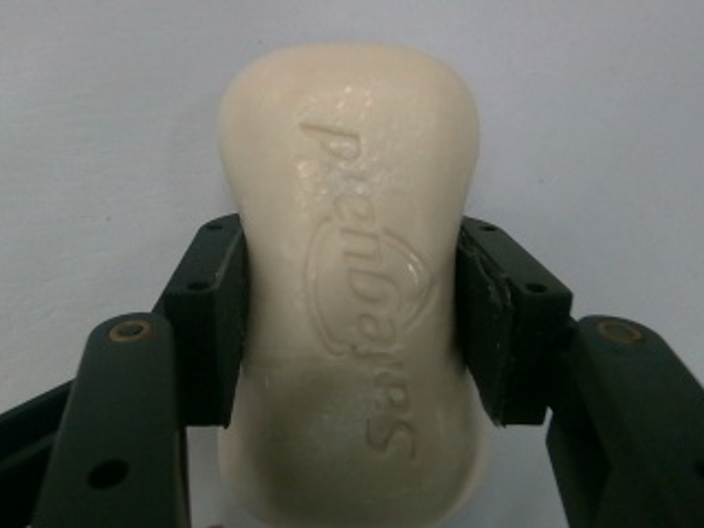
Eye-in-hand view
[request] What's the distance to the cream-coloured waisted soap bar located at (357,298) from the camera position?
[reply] 74 mm
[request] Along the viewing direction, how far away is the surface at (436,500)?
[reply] 79 mm
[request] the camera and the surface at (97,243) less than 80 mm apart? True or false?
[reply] False
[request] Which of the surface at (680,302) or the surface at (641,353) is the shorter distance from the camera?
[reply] The surface at (641,353)
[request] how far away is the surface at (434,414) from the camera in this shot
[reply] 77 mm
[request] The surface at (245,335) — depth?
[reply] 85 mm
